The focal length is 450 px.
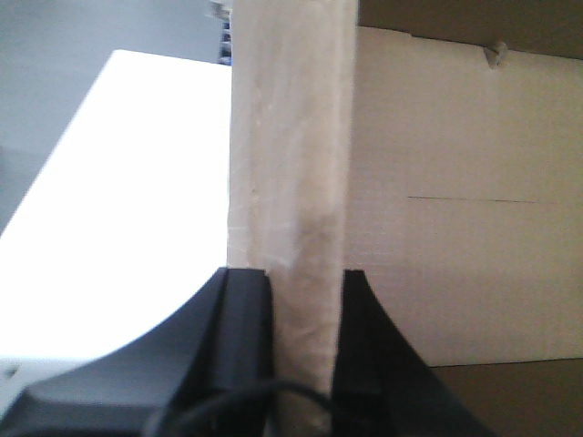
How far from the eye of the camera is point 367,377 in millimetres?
75

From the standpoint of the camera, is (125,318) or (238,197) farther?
(125,318)

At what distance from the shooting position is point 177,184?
65.5 cm

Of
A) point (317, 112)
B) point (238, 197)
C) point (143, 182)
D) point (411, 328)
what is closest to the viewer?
point (317, 112)

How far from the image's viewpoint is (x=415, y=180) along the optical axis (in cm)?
34.6

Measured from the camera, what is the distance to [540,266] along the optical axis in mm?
369

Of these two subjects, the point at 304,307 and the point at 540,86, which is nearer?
the point at 304,307

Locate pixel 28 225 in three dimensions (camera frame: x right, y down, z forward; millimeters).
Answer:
(-310, 33, 562)

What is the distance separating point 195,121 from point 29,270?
0.339 m

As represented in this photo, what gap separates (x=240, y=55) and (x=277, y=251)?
141mm

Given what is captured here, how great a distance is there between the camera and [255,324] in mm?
88

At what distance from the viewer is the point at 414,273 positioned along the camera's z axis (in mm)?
342

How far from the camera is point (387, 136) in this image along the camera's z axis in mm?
344

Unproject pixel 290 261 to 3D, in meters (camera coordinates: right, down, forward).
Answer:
(0.002, 0.013, 0.089)

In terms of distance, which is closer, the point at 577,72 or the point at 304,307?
the point at 304,307

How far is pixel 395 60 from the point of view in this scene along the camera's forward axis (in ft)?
1.144

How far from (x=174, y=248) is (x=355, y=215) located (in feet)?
1.047

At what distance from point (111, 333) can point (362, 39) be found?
15.56 inches

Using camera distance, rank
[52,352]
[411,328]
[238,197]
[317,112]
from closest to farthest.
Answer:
[317,112] → [238,197] → [411,328] → [52,352]

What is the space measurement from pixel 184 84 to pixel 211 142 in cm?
14.3

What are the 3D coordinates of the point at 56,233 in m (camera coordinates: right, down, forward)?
(-0.276, 0.043, 0.561)

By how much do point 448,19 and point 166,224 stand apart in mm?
422

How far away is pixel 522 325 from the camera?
360 millimetres
